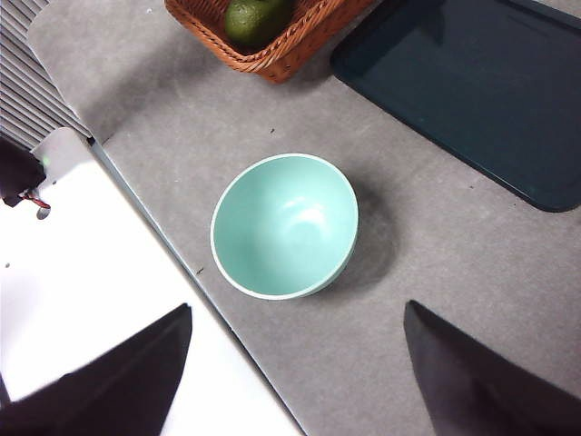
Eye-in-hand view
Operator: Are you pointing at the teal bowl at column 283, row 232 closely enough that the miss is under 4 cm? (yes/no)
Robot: no
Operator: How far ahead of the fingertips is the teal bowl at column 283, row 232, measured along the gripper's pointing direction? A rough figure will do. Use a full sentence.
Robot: The approach-axis offset between the TCP and the teal bowl at column 283, row 232 is 0.23 m.
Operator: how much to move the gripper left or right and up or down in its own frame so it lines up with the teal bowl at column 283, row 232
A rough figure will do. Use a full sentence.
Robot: Aligning the claw with the teal bowl at column 283, row 232 in the gripper frame takes 0.01 m left and 0.07 m down.
